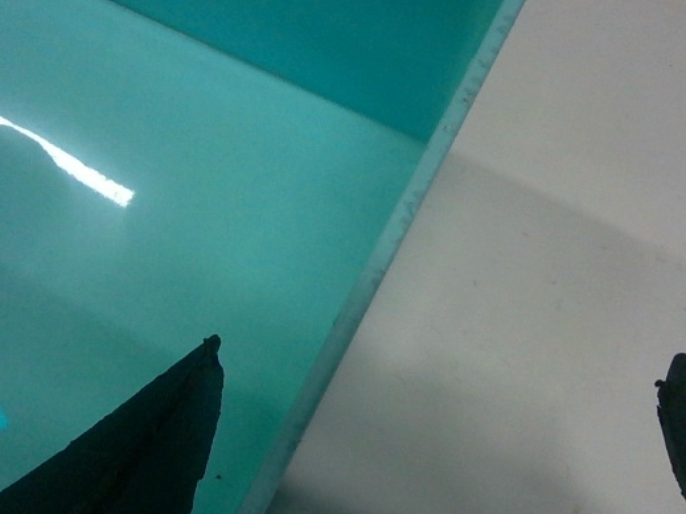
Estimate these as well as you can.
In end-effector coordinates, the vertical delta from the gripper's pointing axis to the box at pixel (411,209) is 2.9 centimeters up.
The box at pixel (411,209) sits 9.3 centimeters from the camera.
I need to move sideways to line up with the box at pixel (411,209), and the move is 0.6 centimeters to the left.
